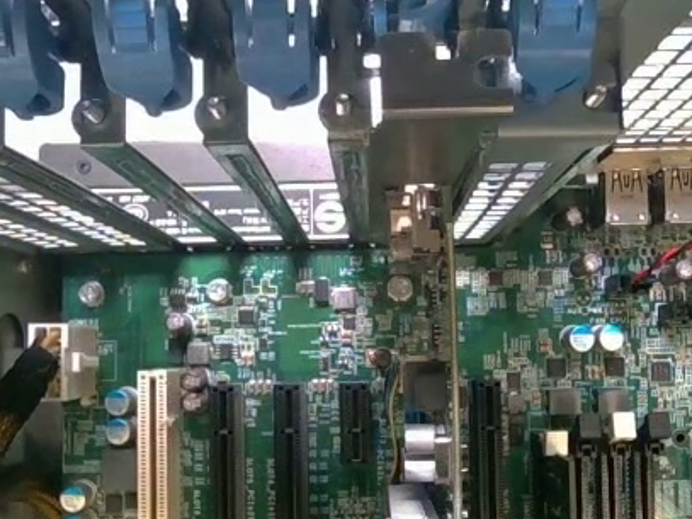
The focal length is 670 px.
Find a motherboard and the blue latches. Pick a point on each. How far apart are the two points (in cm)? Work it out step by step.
Motherboard: pixel (636, 397), depth ≈ 21.4 cm
Blue latches: pixel (272, 31), depth ≈ 9.4 cm
Offset across the image ≈ 12.0 cm
Depth offset = 21.4 - 9.4 = 12.0 cm
Total distance = √(offset across the image² + depth offset²) = √(12.0² + 12.0²) = 17.0 cm
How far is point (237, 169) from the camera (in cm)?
12.5
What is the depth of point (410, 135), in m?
0.110
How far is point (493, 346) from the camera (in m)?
0.216
